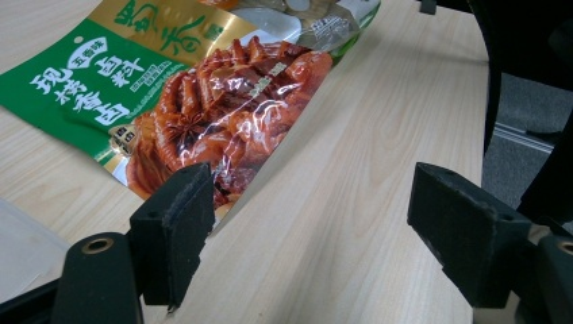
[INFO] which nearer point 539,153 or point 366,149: point 366,149
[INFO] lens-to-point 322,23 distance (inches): 10.2
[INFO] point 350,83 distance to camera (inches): 11.0
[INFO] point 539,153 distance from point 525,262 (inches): 55.2
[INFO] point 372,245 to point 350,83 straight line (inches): 6.4
